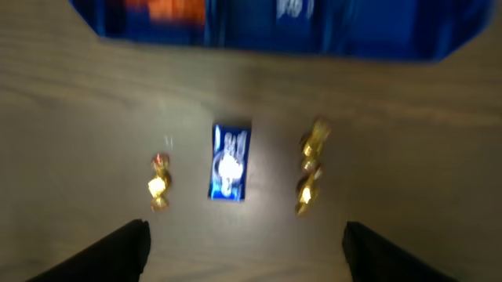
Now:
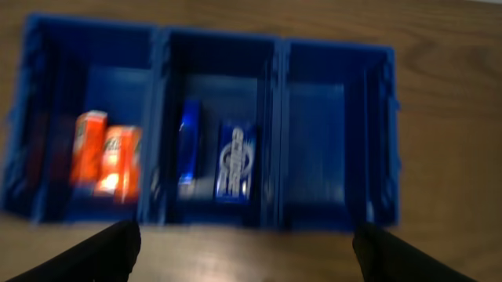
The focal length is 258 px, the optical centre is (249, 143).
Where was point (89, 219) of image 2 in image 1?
[147, 35]
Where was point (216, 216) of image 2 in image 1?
[273, 39]
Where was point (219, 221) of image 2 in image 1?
[277, 42]
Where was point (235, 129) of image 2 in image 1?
out of view
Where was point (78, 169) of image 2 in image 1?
out of view
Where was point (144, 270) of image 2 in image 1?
[200, 100]
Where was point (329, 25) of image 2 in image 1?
out of view
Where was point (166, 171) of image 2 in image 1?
out of view
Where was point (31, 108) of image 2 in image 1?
out of view
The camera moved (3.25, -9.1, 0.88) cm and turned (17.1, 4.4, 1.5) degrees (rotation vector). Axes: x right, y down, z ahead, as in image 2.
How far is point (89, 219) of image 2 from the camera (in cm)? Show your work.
In image 1: (147, 35)
Lens distortion: small
Without the rotation = (147, 35) rotated by (-17.1, -4.4, -1.5) degrees = (130, 118)
Parallax in y = 118 - 219 = -101 px
Pixels from centre = 118 - 143 = -25 px
Depth = (focal length · move down - pixels from centre · move ahead) / parallax = (258 · (-9.1) - (-25) · 0.88) / (-101) = (-2347.8 - (-22)) / (-101) = -2325.8 / (-101) = 23.0 cm
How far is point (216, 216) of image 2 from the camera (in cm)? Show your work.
In image 1: (273, 39)
Lens distortion: small
Without the rotation = (273, 39) rotated by (-17.1, -4.4, -1.5) degrees = (250, 121)
Parallax in y = 121 - 216 = -95 px
Pixels from centre = 121 - 143 = -22 px
Depth = (focal length · move down - pixels from centre · move ahead) / parallax = (258 · (-9.1) - (-22) · 0.88) / (-95) = (-2347.8 - (-19.36)) / (-95) = -2328.44 / (-95) = 24.5 cm
